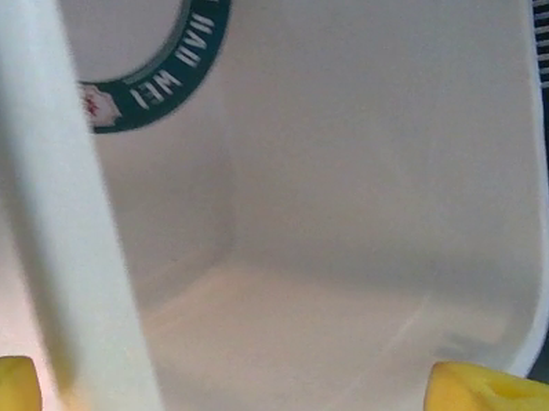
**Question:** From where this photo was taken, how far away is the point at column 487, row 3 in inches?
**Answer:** It's roughly 9.1 in from the lens.

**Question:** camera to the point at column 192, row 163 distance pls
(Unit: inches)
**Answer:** 12.8 in, roughly.

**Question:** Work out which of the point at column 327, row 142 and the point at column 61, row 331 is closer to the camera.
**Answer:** The point at column 61, row 331.

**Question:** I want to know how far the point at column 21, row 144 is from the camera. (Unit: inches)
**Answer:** About 2.8 in.

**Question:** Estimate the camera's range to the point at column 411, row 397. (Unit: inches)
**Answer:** It's about 8.3 in away.

